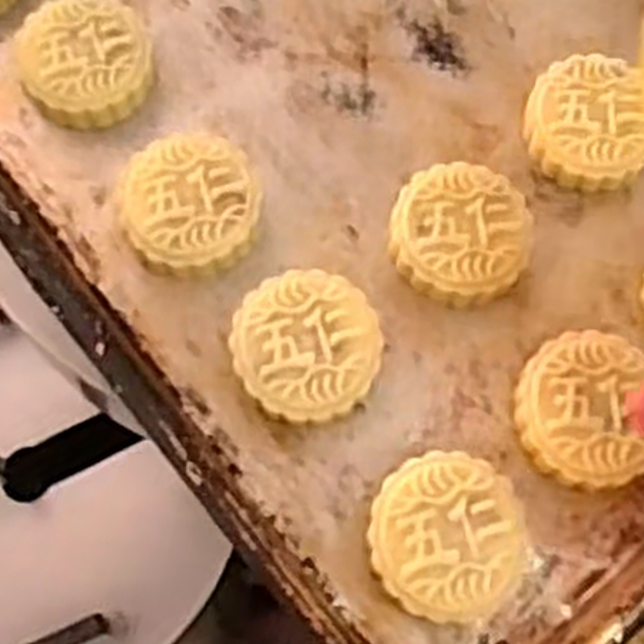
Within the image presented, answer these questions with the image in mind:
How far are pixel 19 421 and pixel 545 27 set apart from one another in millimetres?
671

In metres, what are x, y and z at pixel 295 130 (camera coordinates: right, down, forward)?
(-0.014, -0.099, 0.531)

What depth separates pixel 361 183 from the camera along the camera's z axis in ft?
1.716

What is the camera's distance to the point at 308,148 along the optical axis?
0.529m

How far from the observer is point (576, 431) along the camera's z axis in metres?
0.463

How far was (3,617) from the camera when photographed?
100.9cm

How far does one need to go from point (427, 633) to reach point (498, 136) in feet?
0.783

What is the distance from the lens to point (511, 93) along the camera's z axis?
53.5cm

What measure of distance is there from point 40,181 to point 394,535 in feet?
0.790

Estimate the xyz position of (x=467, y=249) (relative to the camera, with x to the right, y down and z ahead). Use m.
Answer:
(0.068, -0.034, 0.487)

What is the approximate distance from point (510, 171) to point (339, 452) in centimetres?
16.6

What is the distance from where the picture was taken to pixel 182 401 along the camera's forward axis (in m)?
0.490

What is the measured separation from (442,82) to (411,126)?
32mm

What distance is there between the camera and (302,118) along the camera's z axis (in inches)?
20.98

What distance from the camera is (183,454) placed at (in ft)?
1.441

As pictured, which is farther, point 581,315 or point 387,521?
point 581,315

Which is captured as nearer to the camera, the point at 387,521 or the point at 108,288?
the point at 387,521

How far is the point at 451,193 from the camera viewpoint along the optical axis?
495 millimetres

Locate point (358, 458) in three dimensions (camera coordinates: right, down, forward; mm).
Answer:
(17, 60, 484)

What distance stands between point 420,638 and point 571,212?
0.214m
